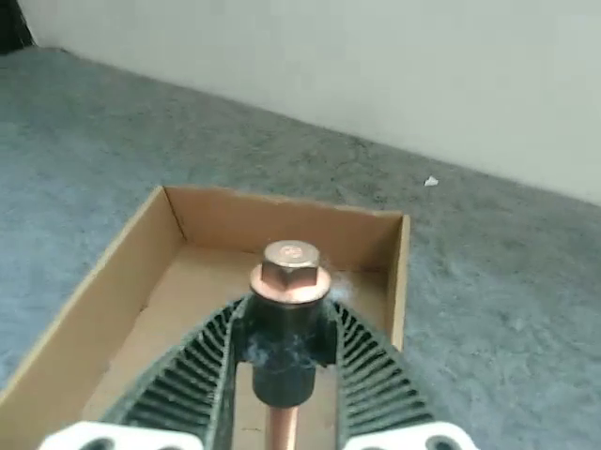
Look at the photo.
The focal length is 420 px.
Operator: Who is nearer to the camera, the spot at pixel (516, 67) or the spot at pixel (245, 400)?
Robot: the spot at pixel (245, 400)
Operator: Is the spot at pixel (467, 397) nearer than 20in to the camera or not?
Robot: yes
Operator: What's the distance from my viewpoint to the spot at pixel (109, 261)?
Robot: 8.6in
Operator: Which is the more distant of the spot at pixel (354, 196) and the spot at pixel (134, 112)?
Robot: the spot at pixel (134, 112)
Operator: Quick one: depth of the spot at pixel (101, 80)?
Robot: 18.9in
Operator: Based on this photo, what's the distance between the spot at pixel (245, 400) and the spot at pixel (354, 196)?
Robot: 6.7in
Operator: Give an estimate of the distance between the spot at pixel (134, 112) and the spot at pixel (467, 397).
Robot: 15.3in
Operator: Quick check: how far is the spot at pixel (516, 67) from the spot at pixel (101, 80)?
Robot: 16.8in
